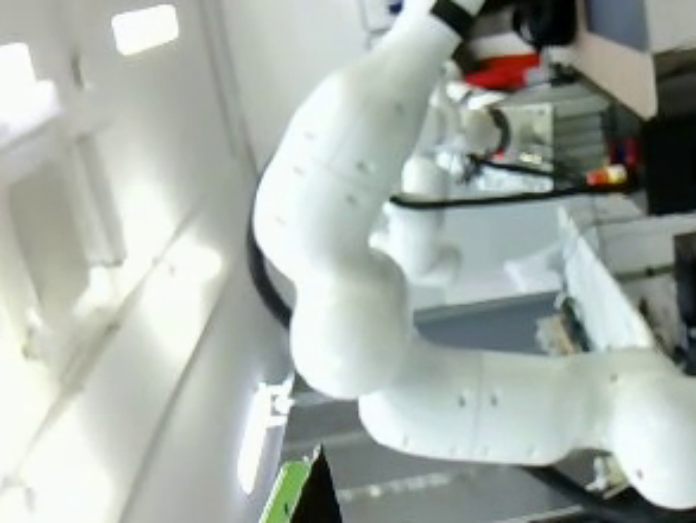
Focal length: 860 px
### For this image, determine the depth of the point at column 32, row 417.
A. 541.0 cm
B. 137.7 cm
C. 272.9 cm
C

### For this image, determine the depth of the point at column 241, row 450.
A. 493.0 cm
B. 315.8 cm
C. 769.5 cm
A

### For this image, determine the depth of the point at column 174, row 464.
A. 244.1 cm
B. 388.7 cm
B

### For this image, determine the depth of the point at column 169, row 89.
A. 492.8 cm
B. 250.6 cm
A

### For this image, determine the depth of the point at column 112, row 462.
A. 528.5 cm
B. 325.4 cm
B

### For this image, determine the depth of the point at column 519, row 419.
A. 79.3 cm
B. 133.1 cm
A

